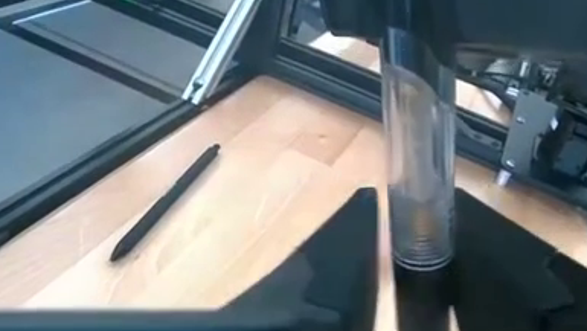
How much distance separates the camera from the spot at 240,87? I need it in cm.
54.8
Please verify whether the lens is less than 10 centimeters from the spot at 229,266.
No
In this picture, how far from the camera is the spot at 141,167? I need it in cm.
42.3
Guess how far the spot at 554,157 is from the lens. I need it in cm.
46.8
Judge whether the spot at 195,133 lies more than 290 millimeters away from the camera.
Yes
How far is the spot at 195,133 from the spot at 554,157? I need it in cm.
35.1
